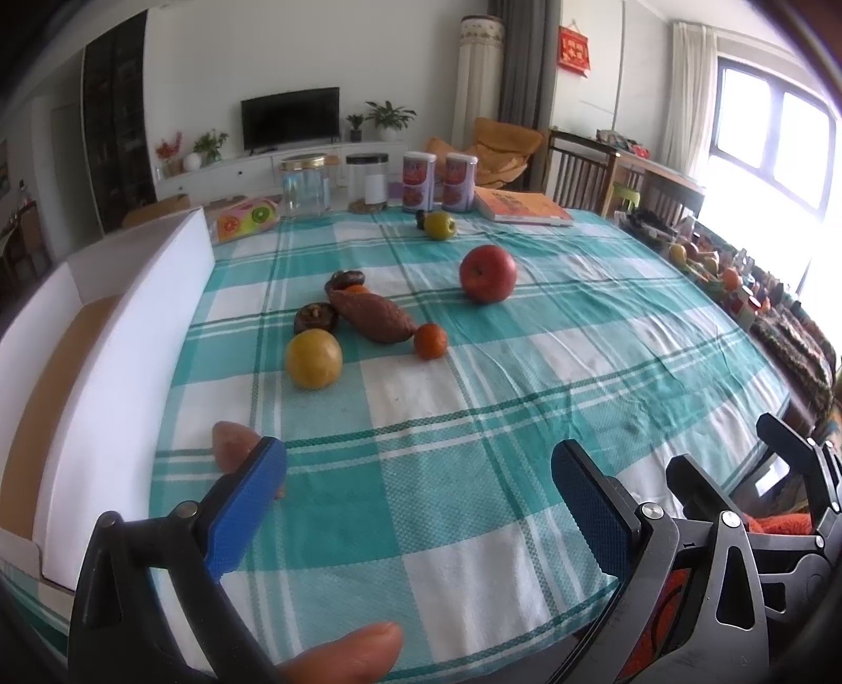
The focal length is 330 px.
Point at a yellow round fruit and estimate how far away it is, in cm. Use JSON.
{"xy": [312, 359], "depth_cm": 24.3}
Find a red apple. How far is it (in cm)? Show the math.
Pixel: (488, 274)
Edge pixels: (488, 244), (488, 303)
Apparent span = 303 - 244 = 59 px
Real span ≈ 6.6 cm
Distance from the camera = focal length × real span / apparent span = 330 × 6.6 / 59 = 36.9 cm
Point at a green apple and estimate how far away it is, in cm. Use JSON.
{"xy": [439, 225], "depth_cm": 48.3}
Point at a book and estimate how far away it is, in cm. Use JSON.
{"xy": [520, 205], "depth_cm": 62.3}
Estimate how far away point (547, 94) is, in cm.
178.7
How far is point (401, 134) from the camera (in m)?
2.461
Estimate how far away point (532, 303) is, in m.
0.384
